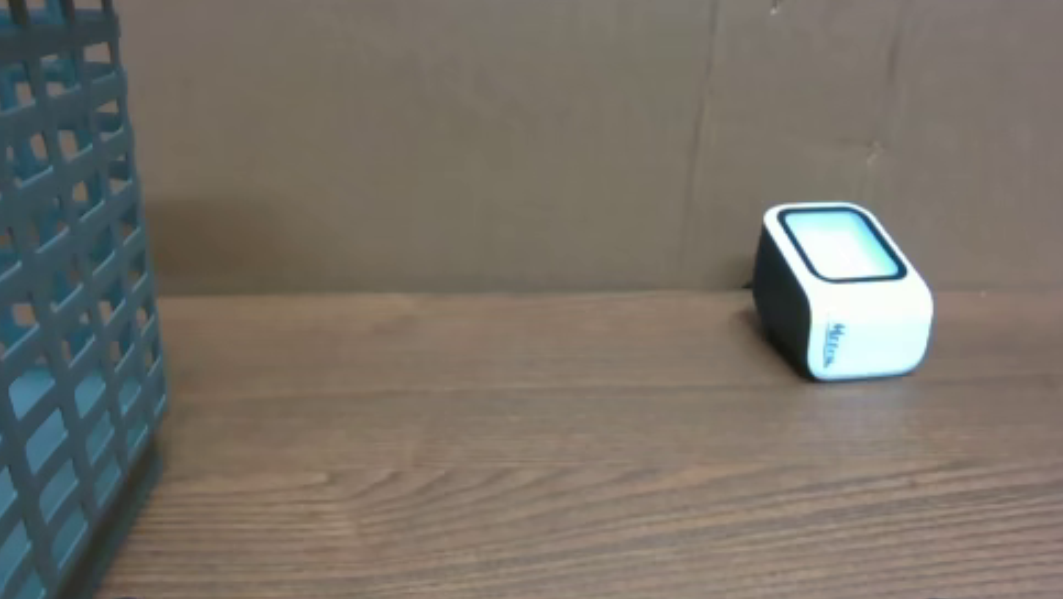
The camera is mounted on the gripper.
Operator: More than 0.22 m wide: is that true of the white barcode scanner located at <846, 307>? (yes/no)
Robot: No.
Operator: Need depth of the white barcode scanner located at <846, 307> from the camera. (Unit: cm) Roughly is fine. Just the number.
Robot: 46
